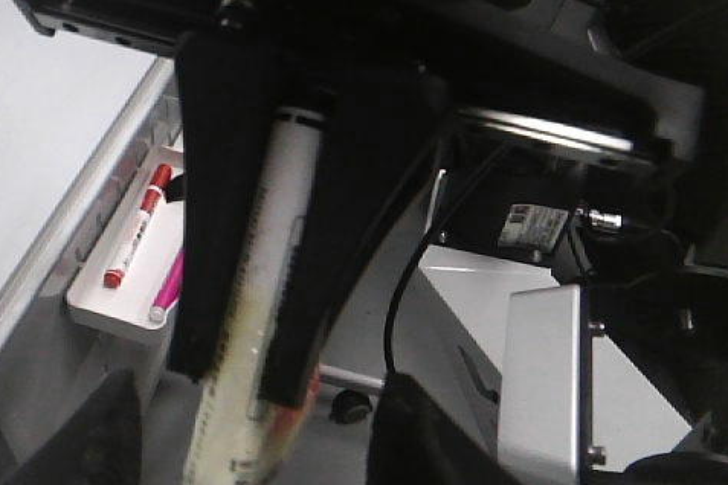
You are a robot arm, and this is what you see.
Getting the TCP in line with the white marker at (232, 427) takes 0.4 centimeters left and 2.3 centimeters down.
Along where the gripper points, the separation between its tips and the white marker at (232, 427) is 3.1 centimeters.
